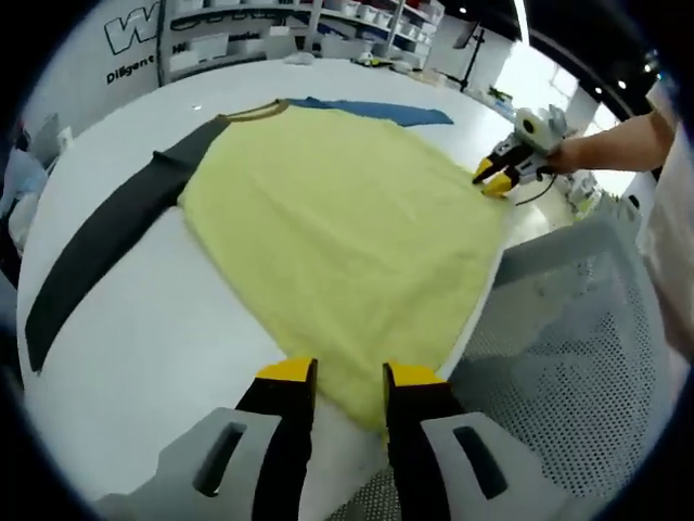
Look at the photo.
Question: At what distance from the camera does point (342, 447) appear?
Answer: 10.5 centimeters, roughly.

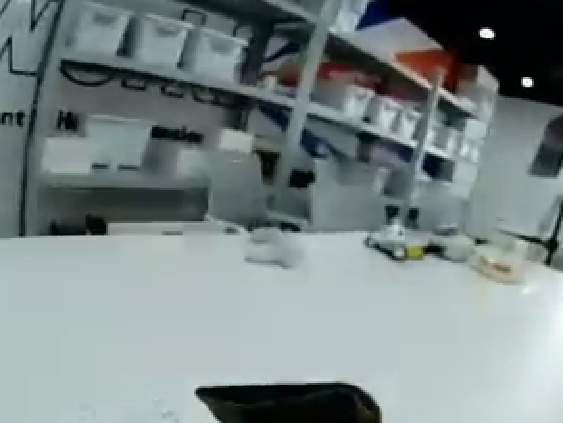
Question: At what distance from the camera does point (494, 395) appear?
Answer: 46.6 centimeters, roughly.

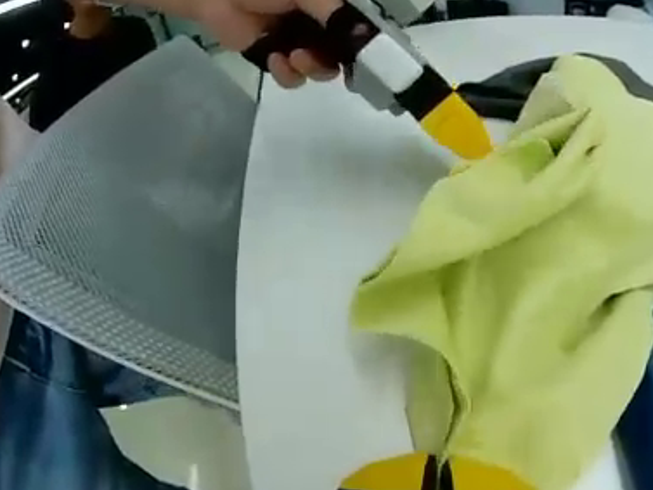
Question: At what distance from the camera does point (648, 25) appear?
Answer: 53.0 centimeters, roughly.

